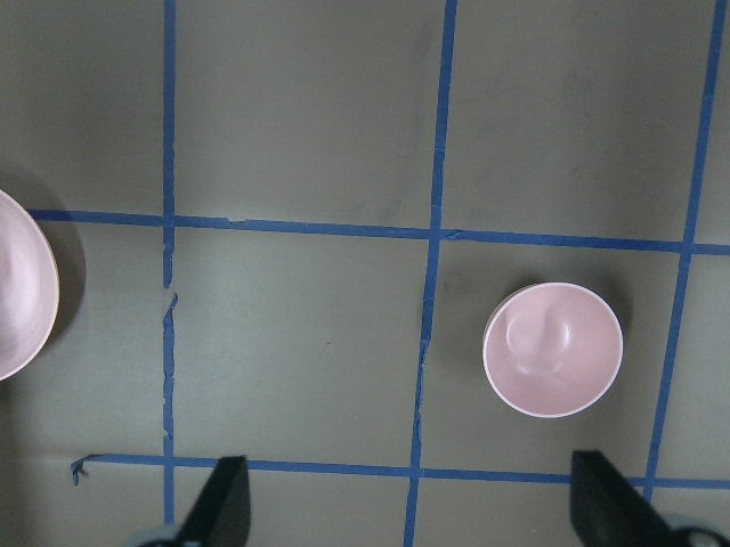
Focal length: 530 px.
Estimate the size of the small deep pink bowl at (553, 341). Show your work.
Actual span ≈ 11.6 cm
Edges: (483, 350), (622, 350)
Span in pixels = 622 − 483 = 139 px
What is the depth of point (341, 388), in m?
0.505
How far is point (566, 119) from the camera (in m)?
0.467
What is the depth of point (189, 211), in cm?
47.7
